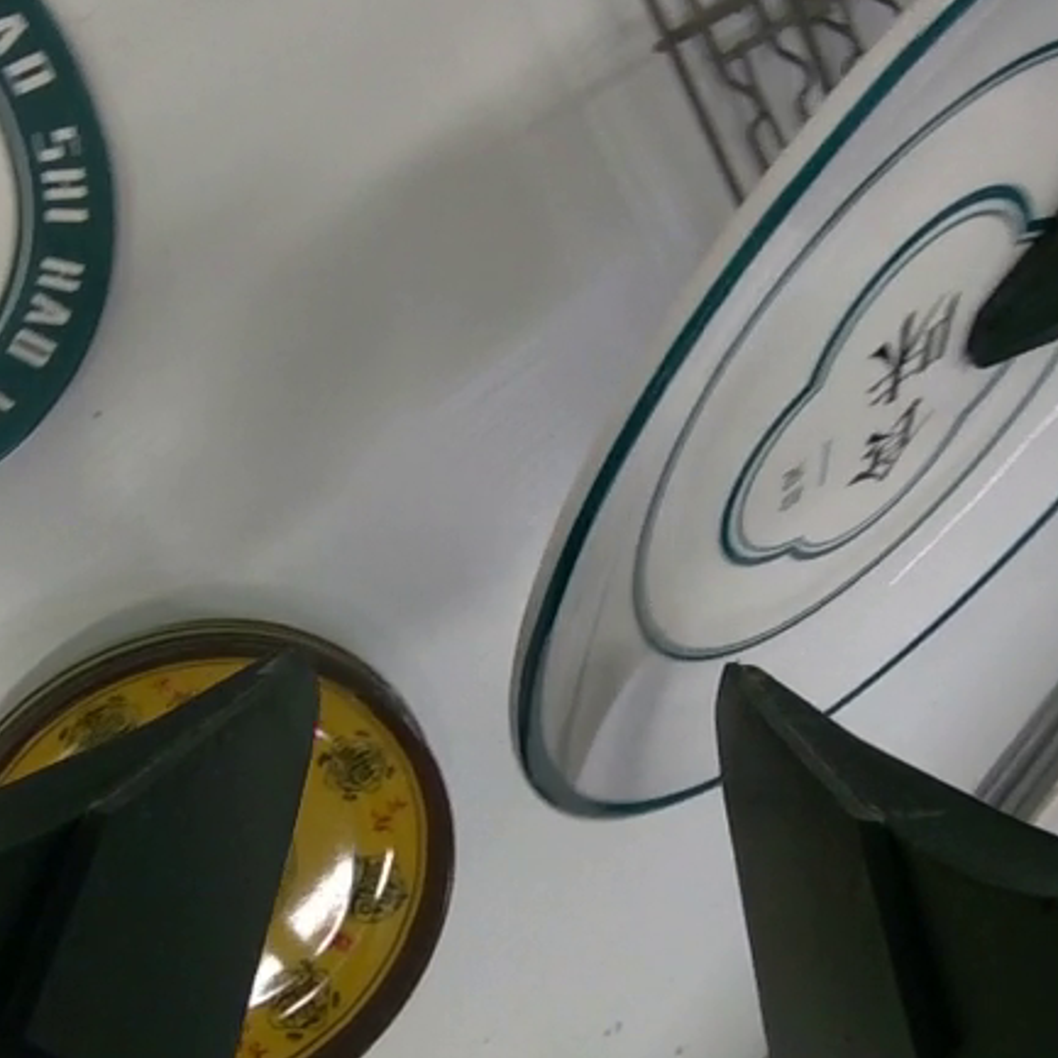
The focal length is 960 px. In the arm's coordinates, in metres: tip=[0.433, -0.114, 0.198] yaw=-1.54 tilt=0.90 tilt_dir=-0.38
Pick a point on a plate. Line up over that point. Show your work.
Plate: at (370, 863)
Going straight down, the gripper lands at: (508, 680)
Gap right in the picture ≈ 0.027 m, after correcting for the viewing angle (in raw pixels, the point is left of the landing spot)
Gap up in the picture ≈ -0.094 m
Picture right, in the arm's axes = (cos(yaw), sin(yaw)) = (cos(-1.54), sin(-1.54)) = (0.031, -1.000)
Picture up, in the arm's axes = (-sin(yaw), cos(yaw)) = (1.000, 0.031)
Move = gap right * picture right + gap up * picture up = 0.027 * (0.031, -1.000) + (-0.094) * (1.000, 0.031) = (-0.093, -0.030) m
Goal = tip + move = (0.433, -0.114) + (-0.093, -0.030) = (0.340, -0.144) m
Distance to move = sqrt((-0.093)^2 + (-0.030)^2) = 0.098 m
Lined up to begin with (within 0.02 m)? 0.098 >= 0.02, so no
